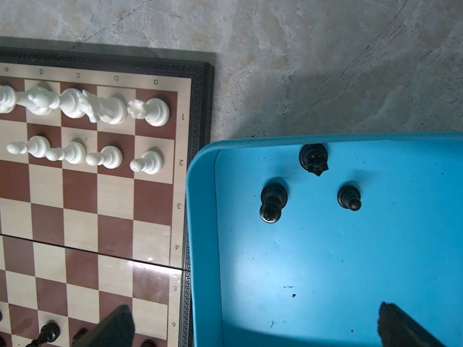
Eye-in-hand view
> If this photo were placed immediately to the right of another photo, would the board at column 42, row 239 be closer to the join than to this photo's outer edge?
yes
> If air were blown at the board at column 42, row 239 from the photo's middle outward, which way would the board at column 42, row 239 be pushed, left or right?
left
